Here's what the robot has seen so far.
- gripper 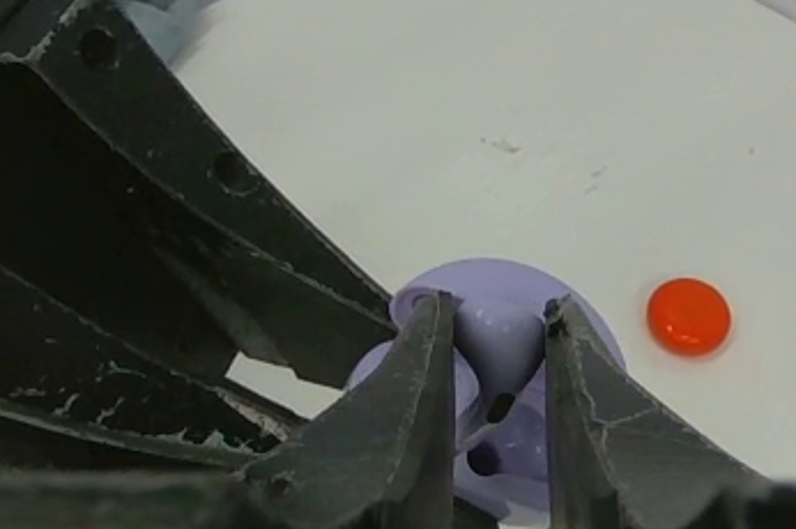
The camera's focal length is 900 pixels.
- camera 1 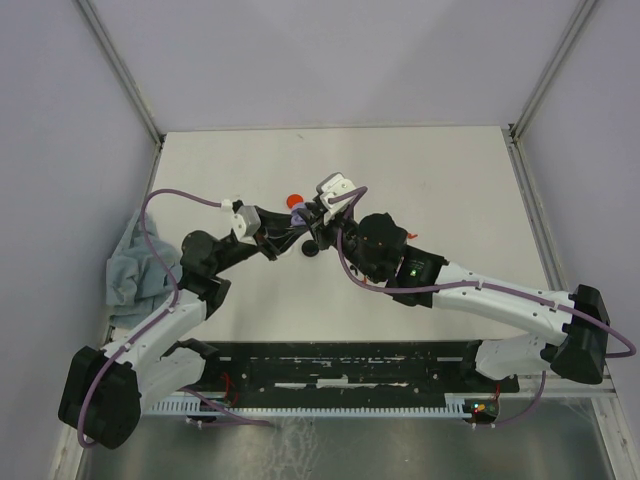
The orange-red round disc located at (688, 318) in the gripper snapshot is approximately 4.8 cm in width.
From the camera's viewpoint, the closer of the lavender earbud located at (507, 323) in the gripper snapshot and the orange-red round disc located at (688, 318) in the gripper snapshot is the lavender earbud.
